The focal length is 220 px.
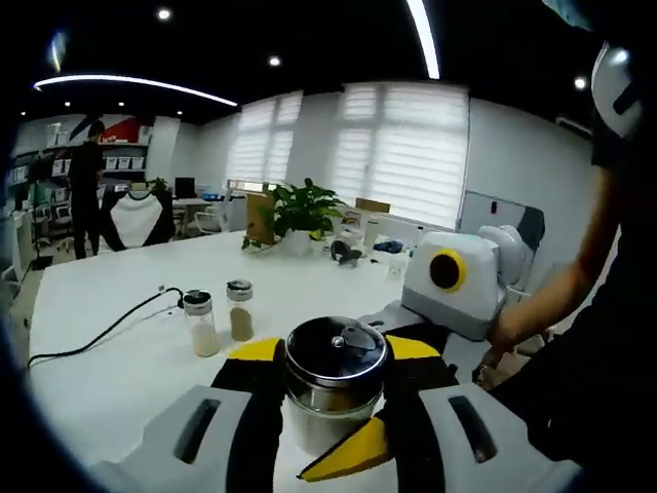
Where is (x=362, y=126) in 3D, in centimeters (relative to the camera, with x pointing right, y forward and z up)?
(34.8, 248.1, 151.6)

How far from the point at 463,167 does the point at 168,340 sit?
2.683m

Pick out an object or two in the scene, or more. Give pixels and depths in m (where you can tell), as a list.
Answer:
- glass seasoning bottle (336,359)
- potted plant (303,211): 0.936 m
- white table (113,390)
- black cable (106,332)

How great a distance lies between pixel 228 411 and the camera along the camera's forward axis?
4.3 centimetres

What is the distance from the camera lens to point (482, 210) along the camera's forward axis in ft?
5.652

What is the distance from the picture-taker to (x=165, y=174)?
3.585m

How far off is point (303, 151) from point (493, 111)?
2665 mm

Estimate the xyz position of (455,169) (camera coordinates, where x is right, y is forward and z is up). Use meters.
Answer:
(1.344, 2.062, 0.837)

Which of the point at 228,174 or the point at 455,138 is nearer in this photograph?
the point at 455,138

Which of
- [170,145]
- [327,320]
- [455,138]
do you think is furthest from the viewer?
[170,145]

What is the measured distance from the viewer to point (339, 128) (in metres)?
2.627

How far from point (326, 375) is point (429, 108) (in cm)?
285.3

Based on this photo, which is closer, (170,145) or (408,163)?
(408,163)

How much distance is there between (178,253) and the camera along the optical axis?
0.763 m

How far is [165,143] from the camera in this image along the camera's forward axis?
3370mm

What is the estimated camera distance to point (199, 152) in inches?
169.81

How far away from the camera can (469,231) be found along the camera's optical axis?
1807mm

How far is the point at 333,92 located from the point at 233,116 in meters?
2.448
